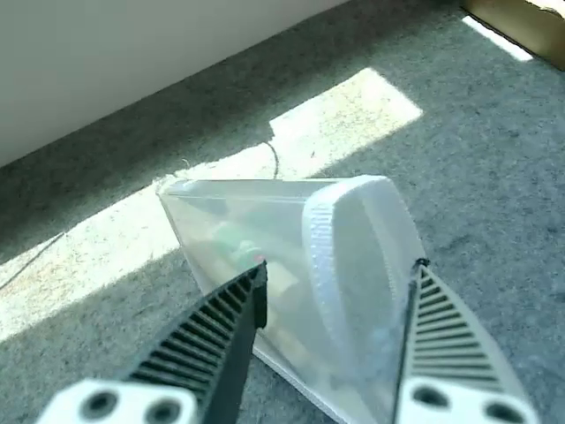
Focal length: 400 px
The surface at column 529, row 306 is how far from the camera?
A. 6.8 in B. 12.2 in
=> B. 12.2 in
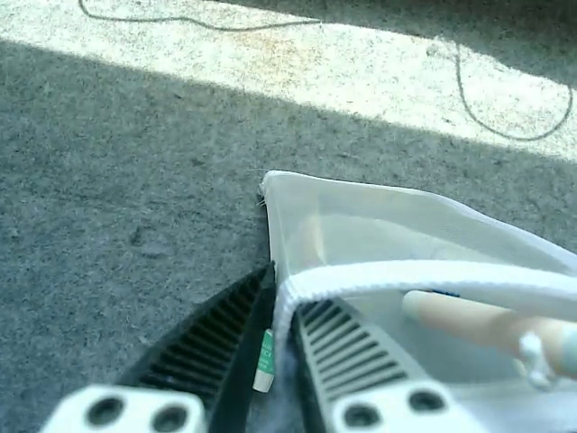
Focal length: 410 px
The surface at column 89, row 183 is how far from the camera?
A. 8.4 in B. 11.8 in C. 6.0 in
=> B. 11.8 in
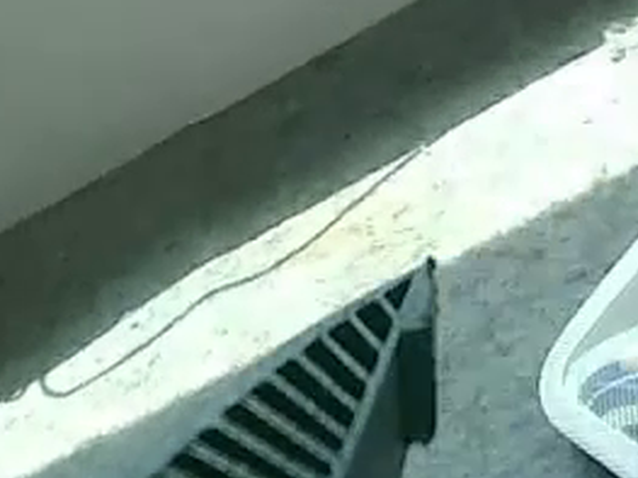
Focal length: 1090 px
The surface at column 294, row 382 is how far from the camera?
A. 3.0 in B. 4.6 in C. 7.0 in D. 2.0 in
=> B. 4.6 in
